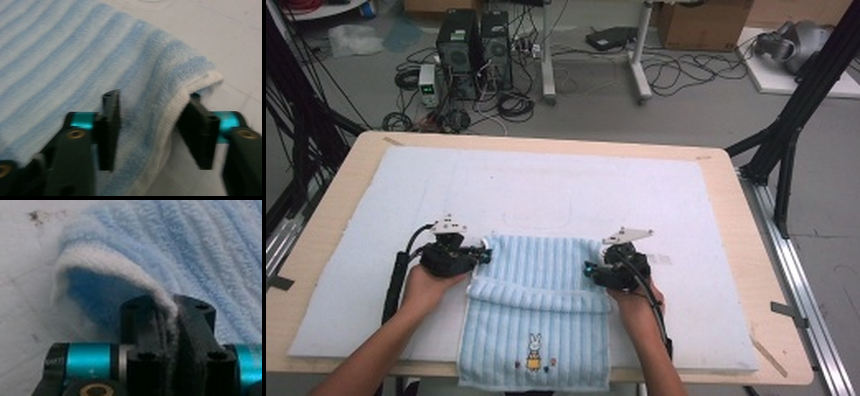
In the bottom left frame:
Comparing the spot at column 19, row 268 with the spot at column 169, row 312, the object at greater depth is the spot at column 19, row 268.
The spot at column 107, row 233 is more remote from the camera than the spot at column 97, row 395 by 0.042 m.
The estimated depth of the spot at column 143, row 320 from the camera is 0.088 m.
Given the spot at column 129, row 376 and the spot at column 87, row 308, the farther one from the lens is the spot at column 87, row 308.
The distance of the spot at column 97, row 395 from the spot at column 129, row 376 is about 0.009 m.
